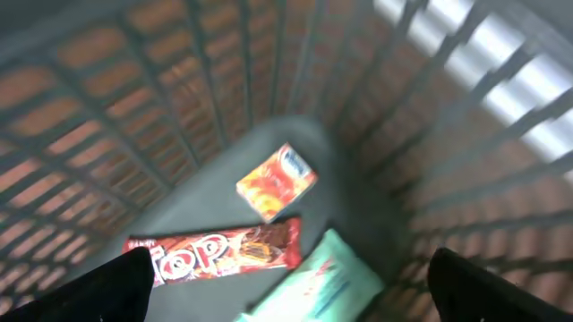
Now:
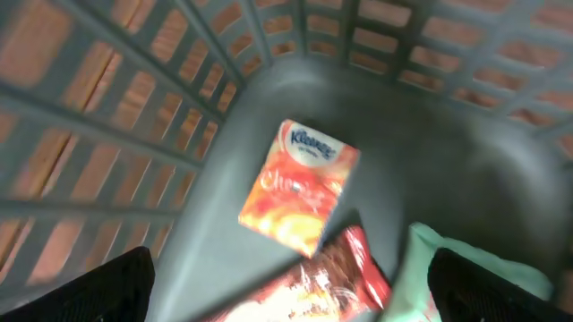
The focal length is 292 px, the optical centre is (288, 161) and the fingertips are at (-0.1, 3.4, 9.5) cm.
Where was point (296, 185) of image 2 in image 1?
[277, 181]
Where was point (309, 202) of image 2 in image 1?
[280, 192]
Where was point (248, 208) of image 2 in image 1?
[245, 181]
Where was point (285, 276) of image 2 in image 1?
[247, 229]
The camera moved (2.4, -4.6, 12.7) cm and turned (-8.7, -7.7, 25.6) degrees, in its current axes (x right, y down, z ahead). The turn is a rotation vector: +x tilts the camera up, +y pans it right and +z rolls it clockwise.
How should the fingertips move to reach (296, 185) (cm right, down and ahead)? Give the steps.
In image 1: (277, 181)
Lens distortion: small
With the camera's turn undone = (277, 181) rotated by (8.7, 7.7, -25.6) degrees = (315, 132)
Disparity in y = 132 - 185 = -53 px
Pixels from centre = 132 - 161 = -29 px
Depth = (focal length * move down - pixels from centre * move ahead) / disparity = (292 * (-4.6) - (-29) * 12.7) / (-53) = (-1343.2 - (-368.3)) / (-53) = -974.9 / (-53) = 18.4 cm
Right of the camera = (x - centre x) * depth / focal length = (296 - 288) * 18.4 / 292 = 0.5 cm
Down from the camera = (y - centre y) * depth / focal length = (185 - 161) * 18.4 / 292 = 1.5 cm
From the fingertips = (right, down, depth) - fingertips = (0.5, 1.5, 18.4) - (-0.1, 3.4, 9.5) = (0.6, -1.9, 8.9) cm
Between the fingers? no
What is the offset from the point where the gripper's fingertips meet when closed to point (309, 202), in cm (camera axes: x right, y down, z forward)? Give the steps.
In image 1: (280, 192)
Lens distortion: small
With the camera's turn undone = (280, 192) rotated by (8.7, 7.7, -25.6) degrees = (323, 141)
Disparity in y = 141 - 202 = -61 px
Pixels from centre = 141 - 161 = -20 px
Depth = (focal length * move down - pixels from centre * move ahead) / disparity = (292 * (-4.6) - (-20) * 12.7) / (-61) = (-1343.2 - (-254)) / (-61) = -1089.2 / (-61) = 17.9 cm
Right of the camera = (x - centre x) * depth / focal length = (309 - 288) * 17.9 / 292 = 1.3 cm
Down from the camera = (y - centre y) * depth / focal length = (202 - 161) * 17.9 / 292 = 2.5 cm
From the fingertips = (right, down, depth) - fingertips = (1.3, 2.5, 17.9) - (-0.1, 3.4, 9.5) = (1.4, -0.9, 8.4) cm
Between the fingers? no
